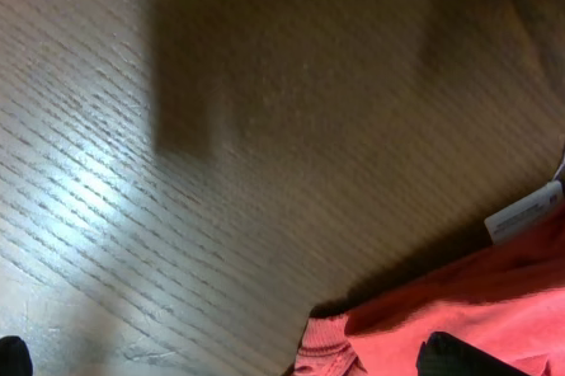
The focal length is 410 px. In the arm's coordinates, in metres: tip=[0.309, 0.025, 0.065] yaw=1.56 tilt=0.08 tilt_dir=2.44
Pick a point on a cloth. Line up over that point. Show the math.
Cloth: pixel (528, 299)
Spot straight below the gripper: (212, 221)
Gap right in the picture: about 0.116 m
Gap up in the picture: about -0.020 m
Picture right, in the arm's axes = (cos(yaw), sin(yaw)) = (cos(1.56), sin(1.56)) = (0.011, 1.000)
Picture up, in the arm's axes = (-sin(yaw), cos(yaw)) = (-1.000, 0.011)
Move = gap right * picture right + gap up * picture up = 0.116 * (0.011, 1.000) + (-0.020) * (-1.000, 0.011) = (0.021, 0.116) m
Goal = tip + move = (0.309, 0.025) + (0.021, 0.116) = (0.330, 0.141) m
Length of the move = sqrt(0.021^2 + 0.116^2) = 0.118 m
Already lined up (within 0.02 m)? 0.118 >= 0.02, so no
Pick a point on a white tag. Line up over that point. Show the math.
White tag: pixel (505, 224)
Spot straight below the gripper: (212, 221)
Gap right in the picture: about 0.122 m
Gap up in the picture: about -0.002 m
Picture right, in the arm's axes = (cos(yaw), sin(yaw)) = (cos(1.56), sin(1.56)) = (0.011, 1.000)
Picture up, in the arm's axes = (-sin(yaw), cos(yaw)) = (-1.000, 0.011)
Move = gap right * picture right + gap up * picture up = 0.122 * (0.011, 1.000) + (-0.002) * (-1.000, 0.011) = (0.003, 0.122) m
Goal = tip + move = (0.309, 0.025) + (0.003, 0.122) = (0.312, 0.147) m
Length of the move = sqrt(0.003^2 + 0.122^2) = 0.122 m
Already lined up (within 0.02 m)? 0.122 >= 0.02, so no
